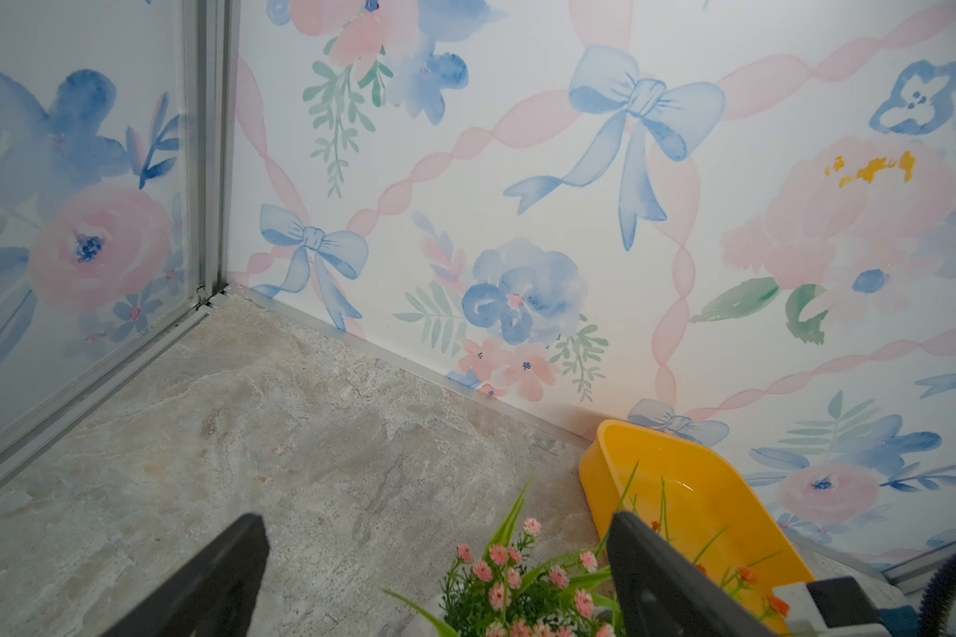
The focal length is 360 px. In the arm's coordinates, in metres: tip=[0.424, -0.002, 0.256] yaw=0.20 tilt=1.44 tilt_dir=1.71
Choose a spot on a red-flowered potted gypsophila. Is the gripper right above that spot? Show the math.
Red-flowered potted gypsophila: pixel (504, 598)
Going straight down, the gripper lands: below the picture
Offset right in the picture ≈ 0.064 m
Offset up in the picture ≈ 0.018 m
Picture right, in the arm's axes = (cos(yaw), sin(yaw)) = (cos(0.20), sin(0.20)) = (0.980, 0.199)
Picture up, in the arm's axes = (-sin(yaw), cos(yaw)) = (-0.199, 0.980)
Move = offset right × picture right + offset up × picture up = 0.064 × (0.980, 0.199) + 0.018 × (-0.199, 0.980) = (0.059, 0.030) m
Goal = tip + move = (0.424, -0.002) + (0.059, 0.030) = (0.483, 0.028) m
Length of the move = √(0.059² + 0.030²) = 0.066 m
Lined up (within 0.02 m)? 0.066 ≥ 0.02, so no
